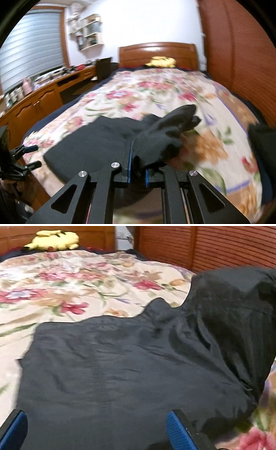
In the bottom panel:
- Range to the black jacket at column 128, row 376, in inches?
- That's 9.8 inches.
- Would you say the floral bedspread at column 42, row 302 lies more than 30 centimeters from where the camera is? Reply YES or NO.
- YES.
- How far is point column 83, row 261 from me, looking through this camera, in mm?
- Estimated at 1266 millimeters.
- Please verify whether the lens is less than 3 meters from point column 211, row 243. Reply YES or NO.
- YES.
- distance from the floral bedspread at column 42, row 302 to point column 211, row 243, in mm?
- roughly 988 millimeters
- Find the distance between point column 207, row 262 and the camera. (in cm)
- It's 112.7 centimeters away.
